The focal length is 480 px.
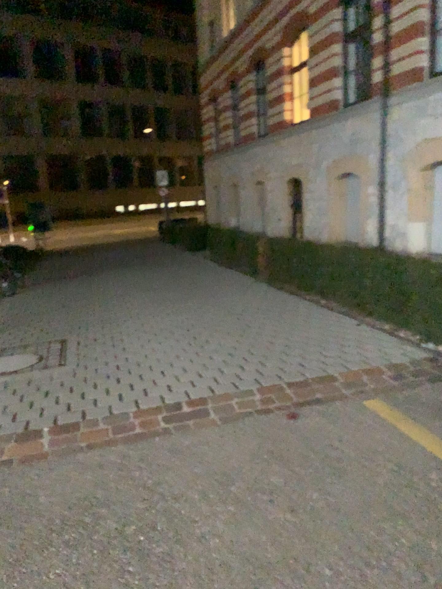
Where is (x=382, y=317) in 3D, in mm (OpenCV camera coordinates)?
(1680, 306, 4988)

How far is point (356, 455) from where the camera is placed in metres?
2.81

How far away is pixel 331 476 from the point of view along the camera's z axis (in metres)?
2.62

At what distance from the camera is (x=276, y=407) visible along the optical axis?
354 centimetres

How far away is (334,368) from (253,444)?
135 centimetres

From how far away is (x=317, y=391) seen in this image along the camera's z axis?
12.2ft

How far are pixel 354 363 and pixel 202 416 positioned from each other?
1.48m

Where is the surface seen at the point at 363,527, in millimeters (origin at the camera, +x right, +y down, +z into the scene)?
(660, 1097, 2209)

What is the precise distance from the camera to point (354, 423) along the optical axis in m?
3.20

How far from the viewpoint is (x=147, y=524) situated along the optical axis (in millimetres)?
2344

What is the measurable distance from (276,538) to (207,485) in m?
0.55

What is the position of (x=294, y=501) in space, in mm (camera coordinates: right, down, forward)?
(377, 1078, 2428)

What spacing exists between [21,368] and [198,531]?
10.2 ft

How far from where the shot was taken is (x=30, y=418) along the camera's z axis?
3645mm

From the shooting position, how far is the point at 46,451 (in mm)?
3166

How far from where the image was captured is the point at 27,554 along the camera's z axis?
2213mm

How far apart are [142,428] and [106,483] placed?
26.3 inches
